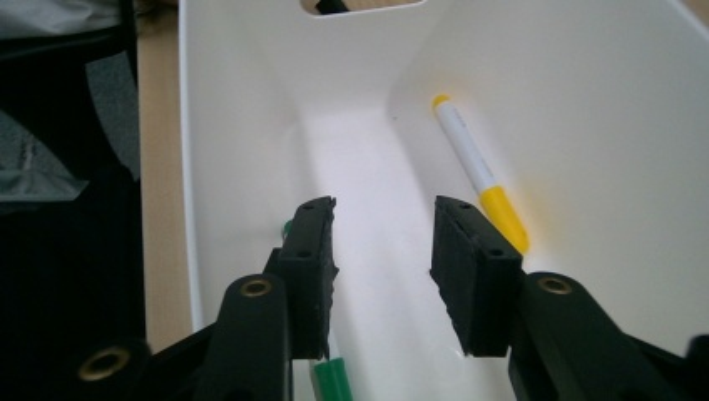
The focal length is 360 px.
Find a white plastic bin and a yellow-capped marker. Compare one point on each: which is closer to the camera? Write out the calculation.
White plastic bin: at (572, 77), depth ~ 18.8 cm
Yellow-capped marker: at (495, 204), depth ~ 24.1 cm
Depths: 18.8 < 24.1
Closer to the camera: white plastic bin
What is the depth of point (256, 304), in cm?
6.4
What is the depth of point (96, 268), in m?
0.28
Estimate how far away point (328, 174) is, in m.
0.27
